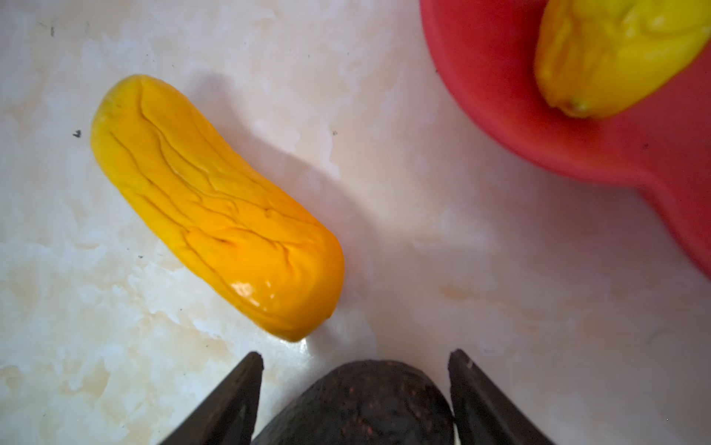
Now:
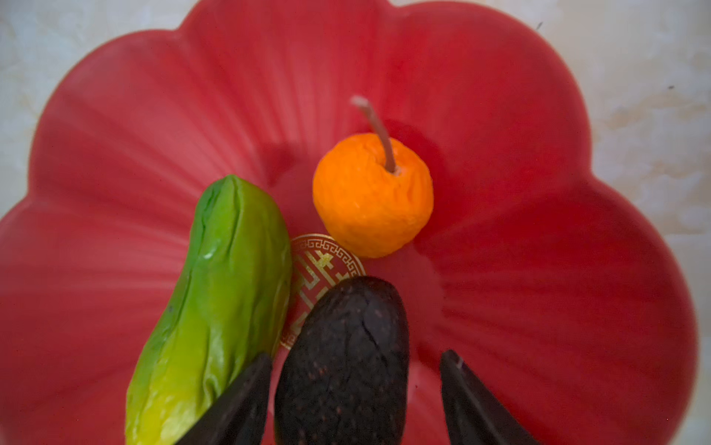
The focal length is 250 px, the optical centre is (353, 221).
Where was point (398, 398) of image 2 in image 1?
moved
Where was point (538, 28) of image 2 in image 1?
out of view
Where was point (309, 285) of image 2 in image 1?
out of view
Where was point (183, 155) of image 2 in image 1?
out of view
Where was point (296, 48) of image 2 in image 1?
out of view
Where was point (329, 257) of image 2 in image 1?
out of view
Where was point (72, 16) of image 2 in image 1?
out of view
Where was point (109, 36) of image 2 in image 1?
out of view
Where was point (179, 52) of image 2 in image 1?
out of view
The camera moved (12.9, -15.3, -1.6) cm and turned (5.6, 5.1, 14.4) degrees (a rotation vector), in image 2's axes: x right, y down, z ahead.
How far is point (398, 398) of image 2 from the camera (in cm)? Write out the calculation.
Match in image 1: it moved, so can't triangulate
Estimated depth ≈ 8.2 cm
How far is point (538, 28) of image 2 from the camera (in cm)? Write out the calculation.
Match in image 1: out of view, so can't triangulate
Estimated depth ≈ 14.0 cm
